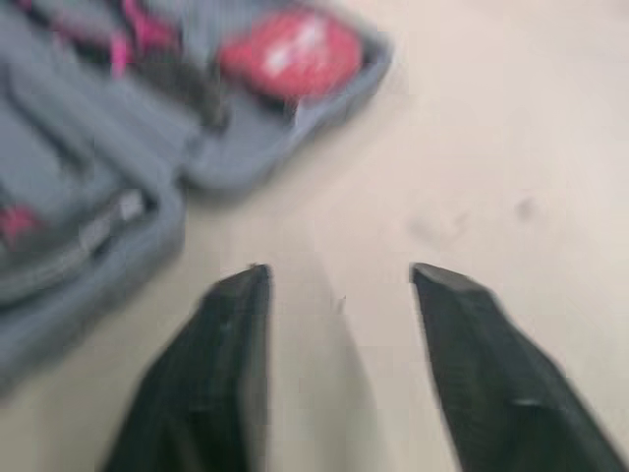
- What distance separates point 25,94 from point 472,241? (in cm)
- 20.2 centimetres
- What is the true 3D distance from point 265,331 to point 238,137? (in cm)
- 10.8 centimetres
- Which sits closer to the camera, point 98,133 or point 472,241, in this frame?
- point 98,133
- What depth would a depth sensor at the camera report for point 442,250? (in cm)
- 17.1 centimetres
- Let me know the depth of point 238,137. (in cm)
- 17.2 centimetres
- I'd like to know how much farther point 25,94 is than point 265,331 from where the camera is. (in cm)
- 7.4 centimetres
